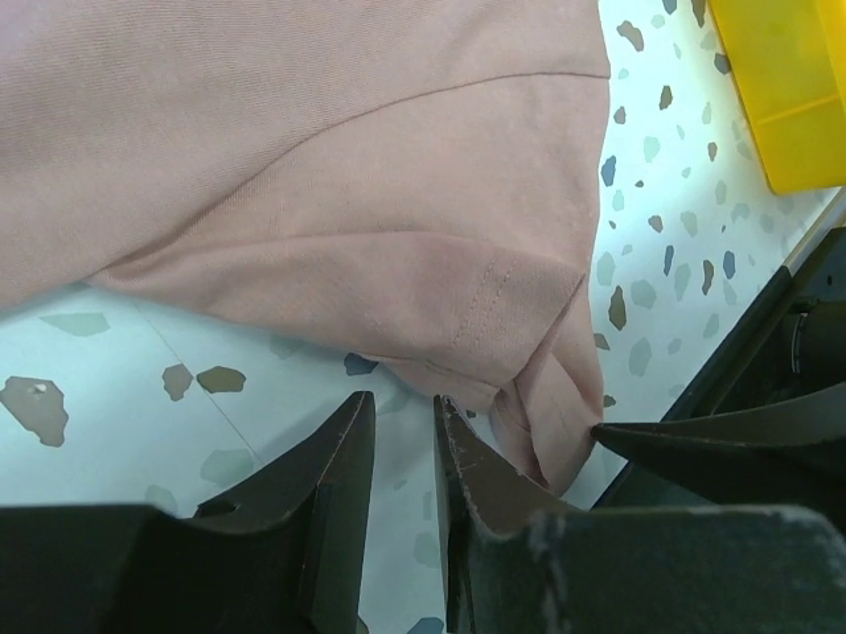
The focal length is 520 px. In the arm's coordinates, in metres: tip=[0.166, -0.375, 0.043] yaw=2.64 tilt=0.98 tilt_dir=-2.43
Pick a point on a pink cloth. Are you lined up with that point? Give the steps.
Pink cloth: pixel (353, 175)
Where the gripper would land if lowered vertically: (359, 396)
Offset right in the picture ≈ -0.004 m
Offset up in the picture ≈ 0.076 m
Picture right, in the arm's axes = (cos(yaw), sin(yaw)) = (cos(2.64), sin(2.64)) = (-0.877, 0.481)
Picture up, in the arm's axes = (-sin(yaw), cos(yaw)) = (-0.481, -0.877)
Move = offset right × picture right + offset up × picture up = -0.004 × (-0.877, 0.481) + 0.076 × (-0.481, -0.877) = (-0.033, -0.069) m
Target = tip + move = (0.166, -0.375) + (-0.033, -0.069) = (0.133, -0.444) m
Length of the move = √((-0.033)² + (-0.069)²) = 0.076 m
Lined up (within 0.02 m)? 0.076 ≥ 0.02, so no
